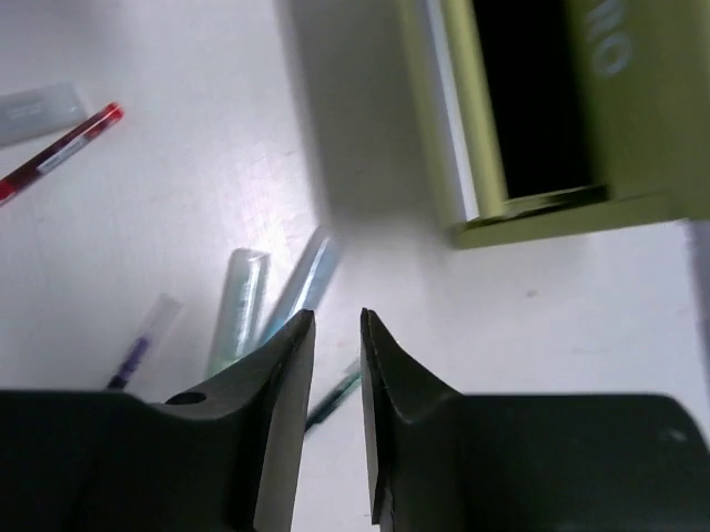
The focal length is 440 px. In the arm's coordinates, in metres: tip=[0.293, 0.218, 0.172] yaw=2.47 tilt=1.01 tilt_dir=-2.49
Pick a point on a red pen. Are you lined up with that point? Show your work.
Red pen: pixel (50, 157)
Where the gripper would land if lowered vertically: (259, 312)
Offset right in the image ≈ -0.126 m
Offset up in the image ≈ 0.089 m
Image right, in the arm's axes = (cos(yaw), sin(yaw)) = (cos(2.47), sin(2.47)) = (-0.783, 0.622)
Image up, in the arm's axes = (-sin(yaw), cos(yaw)) = (-0.622, -0.783)
Move = offset right × image right + offset up × image up = -0.126 × (-0.783, 0.622) + 0.089 × (-0.622, -0.783) = (0.043, -0.148) m
New position = tip + move = (0.293, 0.218) + (0.043, -0.148) = (0.336, 0.070) m
Distance to move = √(0.043² + (-0.148)²) = 0.154 m
Lined up (within 0.02 m)? 0.154 ≥ 0.02, so no
